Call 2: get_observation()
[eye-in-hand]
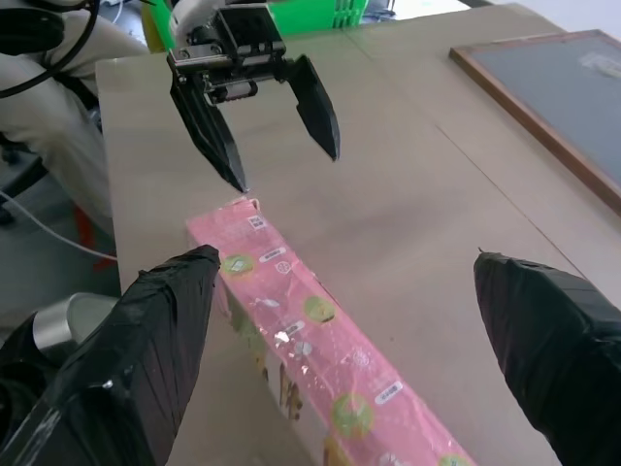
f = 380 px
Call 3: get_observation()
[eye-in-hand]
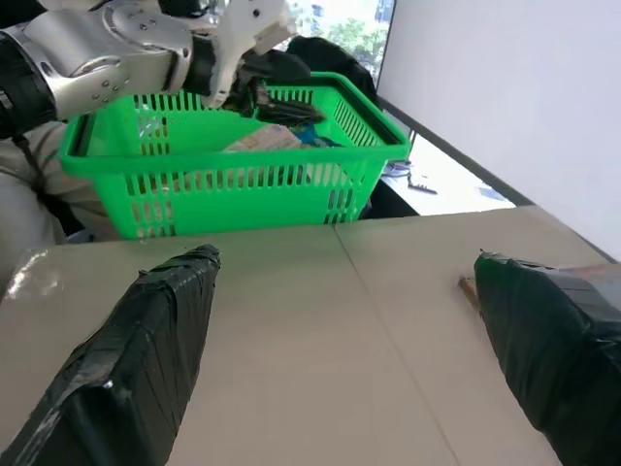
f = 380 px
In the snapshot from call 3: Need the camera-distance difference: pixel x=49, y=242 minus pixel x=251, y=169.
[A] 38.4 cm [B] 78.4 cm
A

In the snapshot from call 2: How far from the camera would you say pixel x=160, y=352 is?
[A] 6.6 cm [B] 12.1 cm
A

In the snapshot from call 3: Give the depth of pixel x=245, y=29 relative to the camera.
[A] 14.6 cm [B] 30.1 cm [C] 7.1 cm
B

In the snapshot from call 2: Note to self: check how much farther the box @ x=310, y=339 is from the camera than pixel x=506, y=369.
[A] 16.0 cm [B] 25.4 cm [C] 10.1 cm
A

